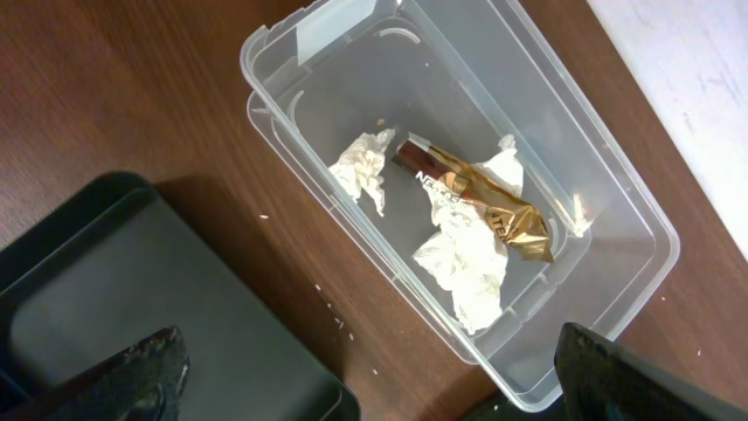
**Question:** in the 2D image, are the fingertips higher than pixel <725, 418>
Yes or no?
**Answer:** yes

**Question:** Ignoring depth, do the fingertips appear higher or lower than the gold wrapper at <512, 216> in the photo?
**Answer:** lower

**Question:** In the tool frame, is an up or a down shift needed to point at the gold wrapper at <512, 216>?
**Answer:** down

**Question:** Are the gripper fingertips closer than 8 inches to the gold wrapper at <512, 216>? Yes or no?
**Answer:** no

